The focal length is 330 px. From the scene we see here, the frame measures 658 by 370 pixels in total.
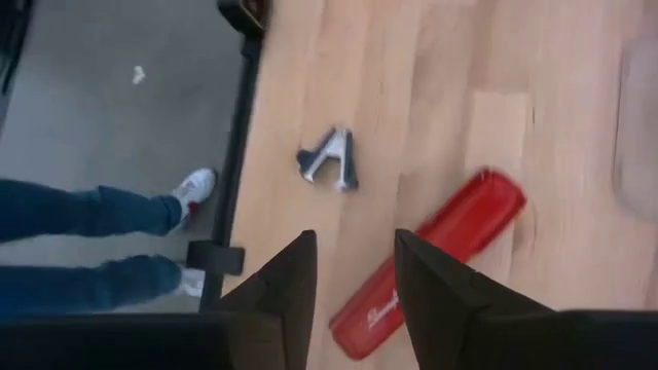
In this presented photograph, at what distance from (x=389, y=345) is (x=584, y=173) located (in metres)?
0.202

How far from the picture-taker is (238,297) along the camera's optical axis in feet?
0.206

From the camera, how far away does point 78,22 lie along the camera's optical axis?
152.4 centimetres

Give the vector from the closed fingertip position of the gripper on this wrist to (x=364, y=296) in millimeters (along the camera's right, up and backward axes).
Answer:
(14, -55, -116)

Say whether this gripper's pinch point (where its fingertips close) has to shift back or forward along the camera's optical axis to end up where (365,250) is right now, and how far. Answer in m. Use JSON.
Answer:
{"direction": "forward", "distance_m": 0.176}

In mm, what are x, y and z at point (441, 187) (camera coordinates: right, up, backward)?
(94, 0, -275)

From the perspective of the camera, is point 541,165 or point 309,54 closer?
point 541,165

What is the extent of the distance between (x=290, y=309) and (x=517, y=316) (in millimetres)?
40

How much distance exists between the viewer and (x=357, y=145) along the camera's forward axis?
298 mm

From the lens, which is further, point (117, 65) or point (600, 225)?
point (117, 65)

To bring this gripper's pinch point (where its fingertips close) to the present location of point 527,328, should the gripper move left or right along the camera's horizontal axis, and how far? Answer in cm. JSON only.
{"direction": "right", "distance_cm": 1.8}

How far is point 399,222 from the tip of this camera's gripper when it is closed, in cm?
17.9

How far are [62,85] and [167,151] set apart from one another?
0.682 m

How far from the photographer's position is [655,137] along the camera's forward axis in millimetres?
242

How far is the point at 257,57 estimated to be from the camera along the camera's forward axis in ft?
1.087

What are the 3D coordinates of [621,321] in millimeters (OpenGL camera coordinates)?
(32, -15, -36)

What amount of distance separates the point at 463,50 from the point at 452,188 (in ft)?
0.391

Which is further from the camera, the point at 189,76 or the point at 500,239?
the point at 189,76

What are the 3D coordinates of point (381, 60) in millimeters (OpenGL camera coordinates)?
(49, 115, -301)

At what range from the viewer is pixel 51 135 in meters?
1.488

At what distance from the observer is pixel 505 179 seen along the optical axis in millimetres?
227

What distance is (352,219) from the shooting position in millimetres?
291

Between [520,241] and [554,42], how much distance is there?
162 millimetres

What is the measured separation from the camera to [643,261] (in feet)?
0.776

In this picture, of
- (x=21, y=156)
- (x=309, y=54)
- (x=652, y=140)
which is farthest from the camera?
(x=21, y=156)

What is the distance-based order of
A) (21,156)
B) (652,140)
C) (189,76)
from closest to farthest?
(652,140) < (189,76) < (21,156)

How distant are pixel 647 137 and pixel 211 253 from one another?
36.4 cm
